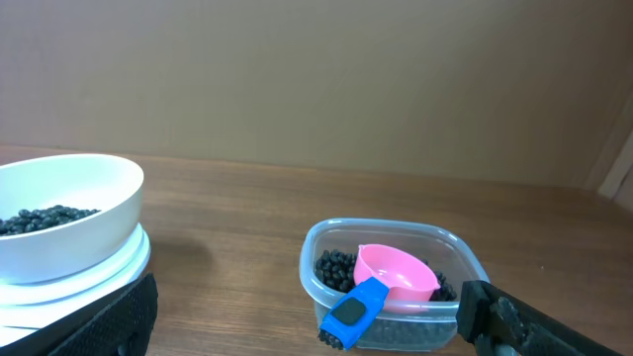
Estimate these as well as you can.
In gripper-forward terms, how far away is the pink scoop at x=386, y=263 from the tips? Reply in plain English.
About 179 millimeters along the axis.
Left or right of the claw is the white scale at x=36, y=303? Reply in plain English.
left
Sideways distance, fingertips to the pink scoop at x=386, y=263? Reply in plain English.
Best guess: 70 millimeters right.
Is the white bowl at x=77, y=181 positioned less than 200 millimeters from the arm's fingertips?
Nope
